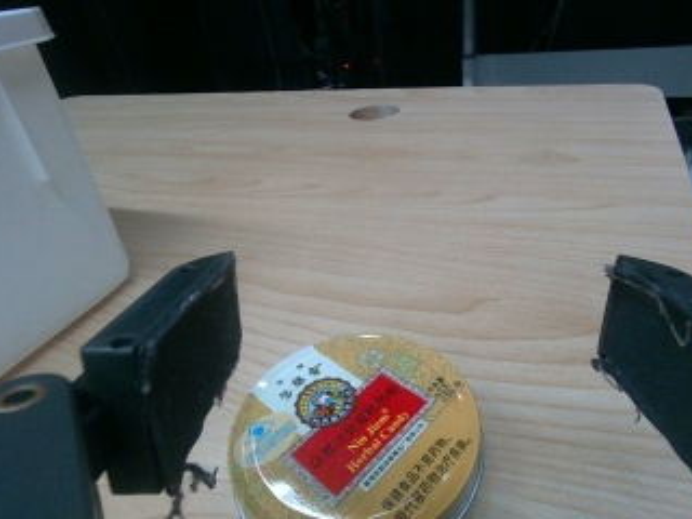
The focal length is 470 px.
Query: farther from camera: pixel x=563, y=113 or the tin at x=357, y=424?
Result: pixel x=563, y=113
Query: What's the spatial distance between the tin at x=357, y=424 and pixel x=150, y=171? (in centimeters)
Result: 34 cm
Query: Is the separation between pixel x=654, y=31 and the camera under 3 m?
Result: yes
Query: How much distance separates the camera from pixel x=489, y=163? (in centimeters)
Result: 32 cm
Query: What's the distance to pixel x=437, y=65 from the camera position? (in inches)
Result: 80 in
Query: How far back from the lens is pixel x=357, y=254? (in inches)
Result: 10 in
